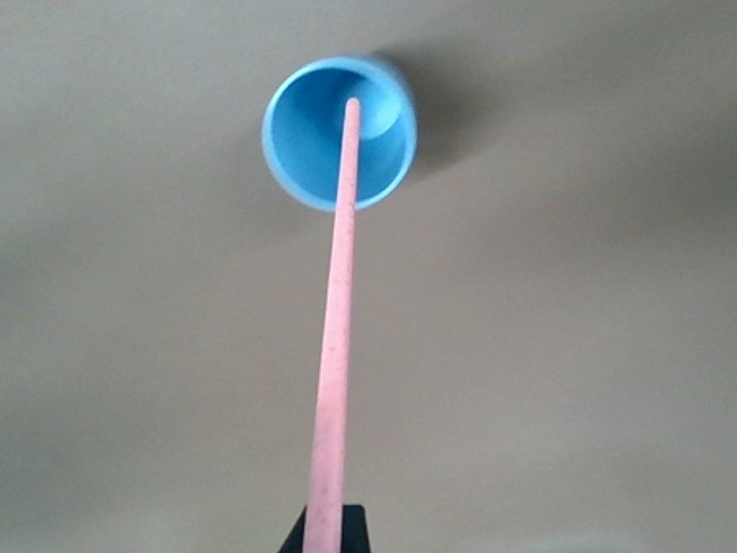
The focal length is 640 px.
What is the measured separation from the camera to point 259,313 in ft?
1.671

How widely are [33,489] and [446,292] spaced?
0.466 m

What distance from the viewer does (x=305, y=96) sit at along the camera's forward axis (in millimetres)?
371

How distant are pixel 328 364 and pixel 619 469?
457 mm

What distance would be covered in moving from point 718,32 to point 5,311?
0.568 meters

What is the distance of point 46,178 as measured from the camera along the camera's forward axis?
1.580 ft

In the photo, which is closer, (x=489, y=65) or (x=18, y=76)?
(x=489, y=65)

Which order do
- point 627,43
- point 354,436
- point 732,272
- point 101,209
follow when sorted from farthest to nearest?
point 354,436
point 101,209
point 732,272
point 627,43

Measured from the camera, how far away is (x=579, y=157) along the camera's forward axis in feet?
1.405

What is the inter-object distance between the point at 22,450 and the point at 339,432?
1.893 feet

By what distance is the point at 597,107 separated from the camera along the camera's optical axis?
0.414 m

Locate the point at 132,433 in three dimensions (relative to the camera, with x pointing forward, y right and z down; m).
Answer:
(0.580, -0.217, 0.145)

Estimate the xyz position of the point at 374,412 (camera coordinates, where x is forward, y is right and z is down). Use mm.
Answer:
(538, 5, 116)

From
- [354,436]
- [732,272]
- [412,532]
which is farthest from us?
[412,532]

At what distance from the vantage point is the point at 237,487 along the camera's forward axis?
1.952ft

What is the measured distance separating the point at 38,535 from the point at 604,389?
1.928 feet

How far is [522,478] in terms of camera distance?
55.0cm

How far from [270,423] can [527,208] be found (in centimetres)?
28.7

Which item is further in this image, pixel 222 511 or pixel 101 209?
pixel 222 511

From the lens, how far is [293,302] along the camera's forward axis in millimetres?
501

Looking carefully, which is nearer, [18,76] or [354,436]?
[18,76]

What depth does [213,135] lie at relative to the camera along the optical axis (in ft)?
1.485

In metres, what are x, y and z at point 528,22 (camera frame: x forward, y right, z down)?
(0.398, 0.099, -0.156)
